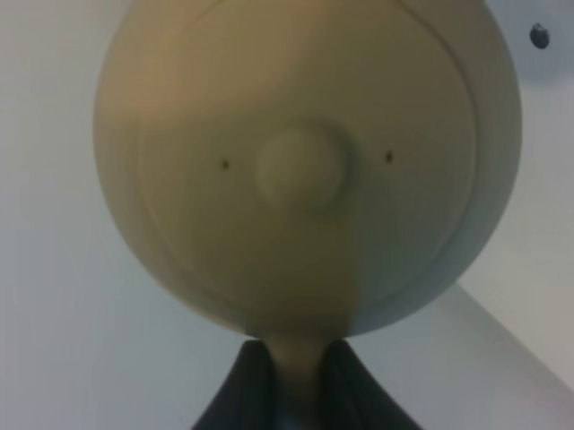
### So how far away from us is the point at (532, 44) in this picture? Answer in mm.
176 mm.

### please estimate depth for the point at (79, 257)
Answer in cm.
32.5 cm.

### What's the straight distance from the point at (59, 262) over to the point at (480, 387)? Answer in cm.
27.9 cm.

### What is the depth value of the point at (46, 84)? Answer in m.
0.293 m.

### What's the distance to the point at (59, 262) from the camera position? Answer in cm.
32.3 cm.

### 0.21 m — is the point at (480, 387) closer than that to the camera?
No.

